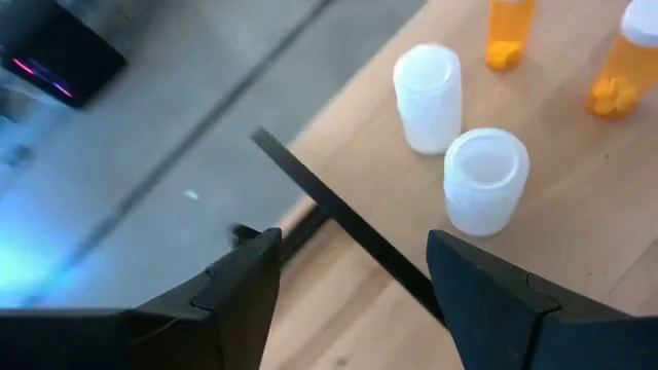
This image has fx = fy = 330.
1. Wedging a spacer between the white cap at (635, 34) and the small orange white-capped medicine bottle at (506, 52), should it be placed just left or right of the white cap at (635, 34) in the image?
left
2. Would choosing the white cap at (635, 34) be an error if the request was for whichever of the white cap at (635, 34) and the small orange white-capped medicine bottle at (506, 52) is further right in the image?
no
